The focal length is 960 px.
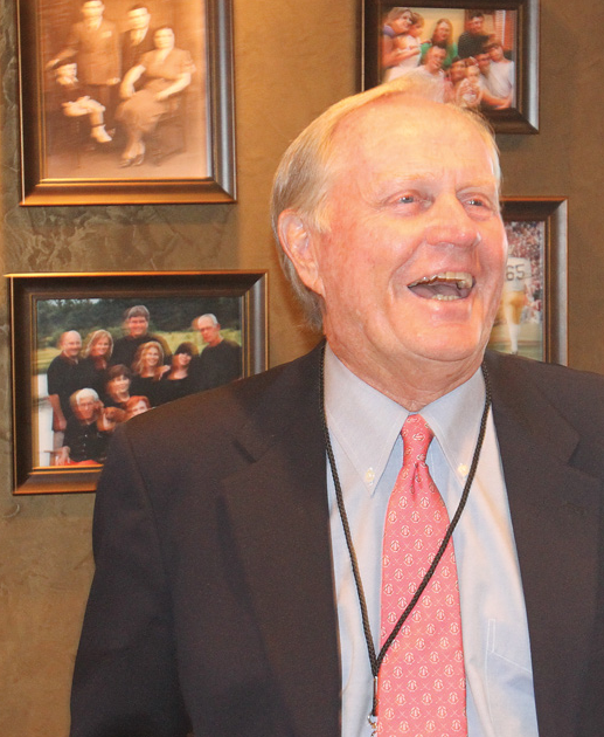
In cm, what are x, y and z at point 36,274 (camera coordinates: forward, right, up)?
(220, -61, 22)

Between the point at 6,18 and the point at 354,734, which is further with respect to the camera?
the point at 6,18

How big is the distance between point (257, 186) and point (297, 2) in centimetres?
45

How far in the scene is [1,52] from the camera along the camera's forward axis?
218 cm

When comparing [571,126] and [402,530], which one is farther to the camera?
[571,126]

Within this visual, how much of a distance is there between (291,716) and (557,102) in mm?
1681

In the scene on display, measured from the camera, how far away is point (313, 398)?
1.63 meters

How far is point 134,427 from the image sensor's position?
160 cm

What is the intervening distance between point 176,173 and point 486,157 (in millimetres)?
921

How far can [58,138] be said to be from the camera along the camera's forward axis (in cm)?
219

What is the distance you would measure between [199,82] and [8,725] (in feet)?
5.17

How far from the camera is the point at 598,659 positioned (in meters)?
1.41

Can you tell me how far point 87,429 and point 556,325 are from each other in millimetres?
1179

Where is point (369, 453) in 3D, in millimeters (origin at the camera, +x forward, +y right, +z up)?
(1511, 107, -133)

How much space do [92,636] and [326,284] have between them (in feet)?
2.21

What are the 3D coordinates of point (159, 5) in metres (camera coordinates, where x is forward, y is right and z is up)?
(2.20, -0.33, 0.84)

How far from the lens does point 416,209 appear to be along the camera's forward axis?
58.9 inches

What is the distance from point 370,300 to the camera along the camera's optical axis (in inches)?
58.6

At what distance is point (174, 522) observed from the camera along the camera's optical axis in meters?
1.50

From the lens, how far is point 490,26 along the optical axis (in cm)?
232

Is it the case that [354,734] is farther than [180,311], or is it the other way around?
[180,311]
